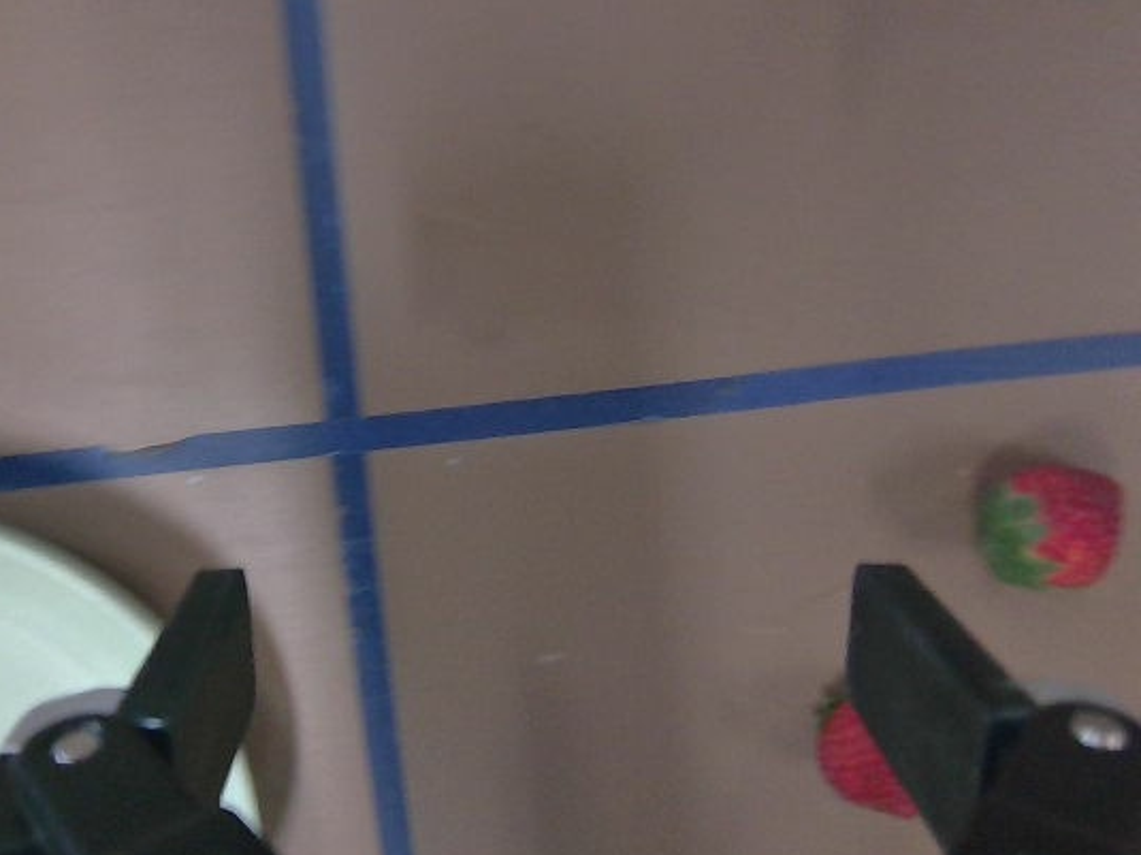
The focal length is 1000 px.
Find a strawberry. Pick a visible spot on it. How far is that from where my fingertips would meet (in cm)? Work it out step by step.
Where the fingertips would meet: pixel (546, 593), depth ≈ 15.9 cm
Strawberry: pixel (1052, 514), depth ≈ 24.5 cm
Ahead = object depth - fingertip depth = 24.5 - 15.9 = 8.6 cm
Right of the fingertips ≈ 13.0 cm
Down from the fingertips ≈ 0.2 cm
Straight-line distance = √(ahead² + right² + down²) = √(8.6² + 13.0² + 0.2²) = 15.6 cm
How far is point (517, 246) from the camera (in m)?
0.247
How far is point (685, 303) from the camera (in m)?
0.251
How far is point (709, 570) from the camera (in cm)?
27.3
